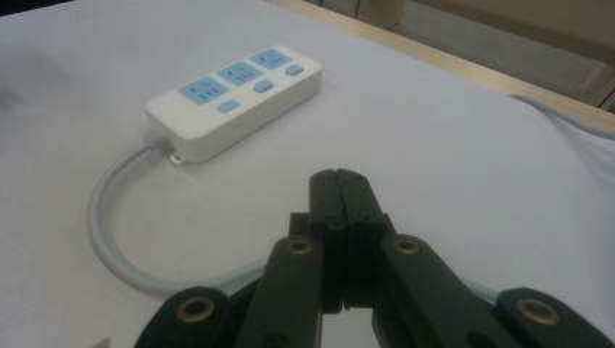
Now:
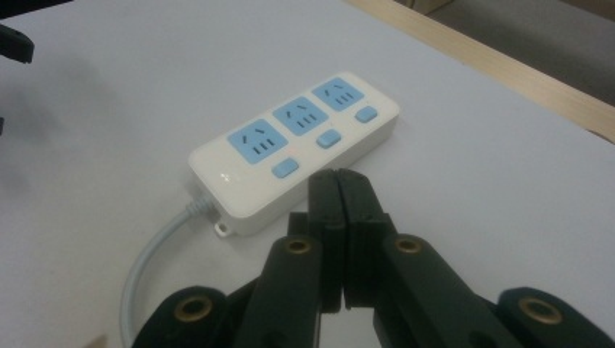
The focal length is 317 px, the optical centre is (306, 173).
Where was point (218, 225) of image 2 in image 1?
[173, 156]
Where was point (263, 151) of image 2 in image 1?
[208, 97]
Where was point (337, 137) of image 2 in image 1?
[270, 85]
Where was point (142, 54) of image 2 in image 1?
[99, 46]
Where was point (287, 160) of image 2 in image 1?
[229, 101]
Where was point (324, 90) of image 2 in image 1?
[259, 57]
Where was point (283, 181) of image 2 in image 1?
[226, 115]
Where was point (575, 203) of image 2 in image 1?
[464, 127]
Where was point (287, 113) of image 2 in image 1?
[229, 72]
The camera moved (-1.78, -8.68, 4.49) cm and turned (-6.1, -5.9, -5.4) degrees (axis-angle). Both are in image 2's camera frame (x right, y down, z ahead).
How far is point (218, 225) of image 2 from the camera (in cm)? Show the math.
Same point in image 1: (173, 156)
Lens distortion: small
With the camera's turn undone = (173, 156) rotated by (6.1, 5.9, 5.4) degrees = (212, 112)
Disparity in y = 112 − 225 = -113 px
Pixels from centre = 112 − 173 = -61 px
Depth = (focal length × move down − pixels from centre × move ahead) / disparity = (317 × (-8.68) − (-61) × 4.49) / (-113) = (-2751.56 − (-273.89)) / (-113) = -2477.67 / (-113) = 21.9 cm
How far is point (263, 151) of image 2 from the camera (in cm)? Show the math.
Same point in image 1: (208, 97)
Lens distortion: small
With the camera's turn undone = (208, 97) rotated by (6.1, 5.9, 5.4) degrees = (249, 55)
Disparity in y = 55 − 151 = -96 px
Pixels from centre = 55 − 173 = -118 px
Depth = (focal length × move down − pixels from centre × move ahead) / disparity = (317 × (-8.68) − (-118) × 4.49) / (-96) = (-2751.56 − (-529.82)) / (-96) = -2221.74 / (-96) = 23.1 cm
